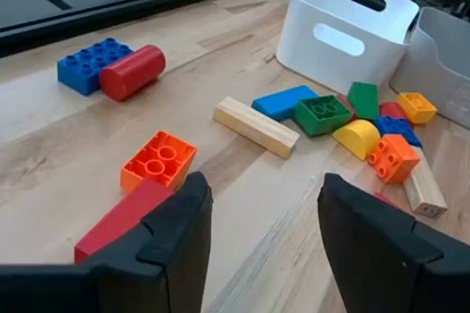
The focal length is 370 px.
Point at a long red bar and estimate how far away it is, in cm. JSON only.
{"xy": [118, 222], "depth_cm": 20.3}
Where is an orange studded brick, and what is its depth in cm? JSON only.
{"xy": [157, 159], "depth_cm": 25.7}
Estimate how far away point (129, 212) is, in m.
0.21
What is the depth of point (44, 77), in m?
0.32
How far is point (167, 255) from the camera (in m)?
0.06
